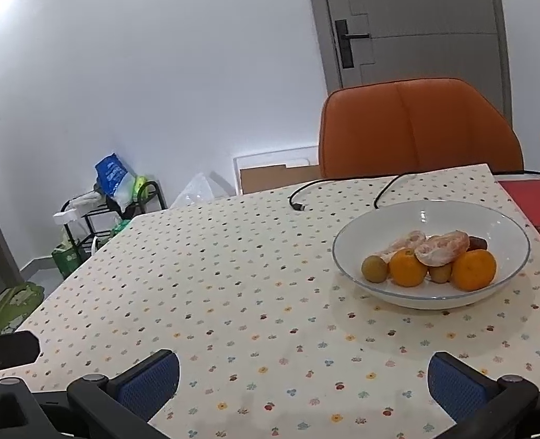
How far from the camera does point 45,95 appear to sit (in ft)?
6.966

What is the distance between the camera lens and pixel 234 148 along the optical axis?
2.032 metres

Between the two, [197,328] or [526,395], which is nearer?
[526,395]

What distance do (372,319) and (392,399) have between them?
0.099 meters

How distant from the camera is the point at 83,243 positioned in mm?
2346

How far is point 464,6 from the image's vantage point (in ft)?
4.844

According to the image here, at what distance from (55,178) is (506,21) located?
9.087 ft

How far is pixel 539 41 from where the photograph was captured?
1157mm

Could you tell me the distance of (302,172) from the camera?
1.919 m

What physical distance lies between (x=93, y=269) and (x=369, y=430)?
52.3cm

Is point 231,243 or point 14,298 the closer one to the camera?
point 231,243

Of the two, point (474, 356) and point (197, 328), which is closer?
point (474, 356)

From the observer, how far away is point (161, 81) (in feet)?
6.429

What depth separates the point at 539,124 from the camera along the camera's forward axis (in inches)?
52.05

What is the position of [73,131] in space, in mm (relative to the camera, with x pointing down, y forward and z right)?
(-573, 2186, -1231)

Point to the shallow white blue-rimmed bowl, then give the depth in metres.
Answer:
[513, 228], 0.371 metres

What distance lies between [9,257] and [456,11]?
3228 millimetres

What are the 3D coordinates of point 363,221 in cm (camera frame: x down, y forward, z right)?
(0.1, 46.2, 11.3)
